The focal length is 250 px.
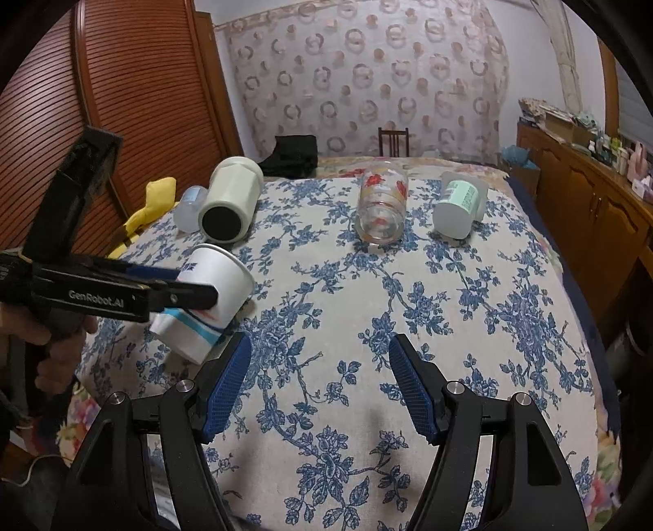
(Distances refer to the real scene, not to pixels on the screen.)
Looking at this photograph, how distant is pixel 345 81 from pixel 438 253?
1.974 m

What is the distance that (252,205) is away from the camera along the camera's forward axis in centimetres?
32.7

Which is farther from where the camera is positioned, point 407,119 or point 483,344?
point 407,119

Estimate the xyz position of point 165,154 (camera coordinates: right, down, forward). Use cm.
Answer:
(-68.5, -51.5, 87.3)

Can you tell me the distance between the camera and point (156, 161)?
0.839 meters

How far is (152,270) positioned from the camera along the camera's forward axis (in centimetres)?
19.9

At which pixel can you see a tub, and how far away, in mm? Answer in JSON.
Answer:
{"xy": [459, 204], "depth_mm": 226}

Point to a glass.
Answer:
(382, 204)

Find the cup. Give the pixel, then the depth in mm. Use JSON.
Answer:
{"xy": [230, 280], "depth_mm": 188}

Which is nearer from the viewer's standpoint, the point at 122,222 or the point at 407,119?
the point at 122,222

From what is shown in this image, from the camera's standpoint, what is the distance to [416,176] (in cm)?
105.3

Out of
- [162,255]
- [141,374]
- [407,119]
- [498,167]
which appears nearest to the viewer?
[141,374]

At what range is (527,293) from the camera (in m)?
0.178

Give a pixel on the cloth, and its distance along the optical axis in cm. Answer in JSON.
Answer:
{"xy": [367, 311], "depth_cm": 20.3}

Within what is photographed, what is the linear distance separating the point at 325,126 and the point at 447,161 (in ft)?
3.717

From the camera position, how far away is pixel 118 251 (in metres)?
0.576

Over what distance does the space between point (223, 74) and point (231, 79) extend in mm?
99

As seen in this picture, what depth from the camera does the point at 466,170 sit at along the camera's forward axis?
105.9cm

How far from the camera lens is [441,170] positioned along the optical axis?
3.530ft

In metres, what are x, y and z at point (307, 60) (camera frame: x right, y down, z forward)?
(-0.101, -1.684, 1.490)

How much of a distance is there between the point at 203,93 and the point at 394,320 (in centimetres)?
144.3
